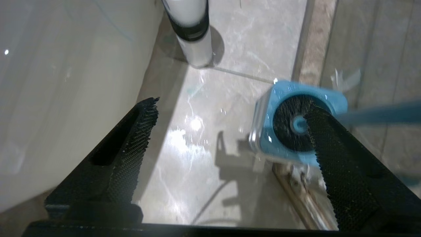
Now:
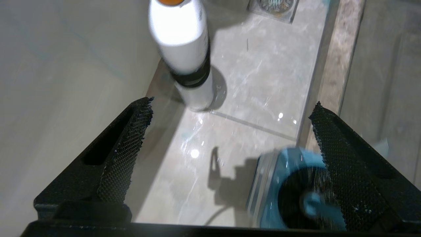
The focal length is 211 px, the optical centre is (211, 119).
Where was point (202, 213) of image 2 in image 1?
[210, 155]
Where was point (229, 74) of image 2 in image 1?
[225, 32]
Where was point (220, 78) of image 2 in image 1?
[217, 36]
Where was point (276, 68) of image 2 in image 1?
[268, 23]
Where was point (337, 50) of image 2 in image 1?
[323, 0]
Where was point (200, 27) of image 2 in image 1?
out of view
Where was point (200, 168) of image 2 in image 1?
[206, 118]
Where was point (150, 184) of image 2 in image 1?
[163, 135]
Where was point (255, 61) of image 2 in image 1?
[249, 17]
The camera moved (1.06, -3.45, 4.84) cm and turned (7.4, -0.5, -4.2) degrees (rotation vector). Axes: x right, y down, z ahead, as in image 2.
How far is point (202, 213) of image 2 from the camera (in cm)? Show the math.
In image 1: (210, 155)
Lens distortion: small
With the camera's turn undone = (210, 155) rotated by (-7.4, 0.5, 4.2) degrees = (208, 184)
Shift in y = 184 − 213 = -29 px
Pixels from centre = 184 − 119 = 65 px
Depth = (focal length × move down − pixels from centre × move ahead) ÷ shift = (211 × (-3.45) − 65 × 4.84) ÷ (-29) = (-727.95 − 314.6) ÷ (-29) = -1042.55 ÷ (-29) = 35.9 cm
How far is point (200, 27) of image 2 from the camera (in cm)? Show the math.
In image 1: out of view, so can't triangulate
Depth by eye ≈ 19.7 cm
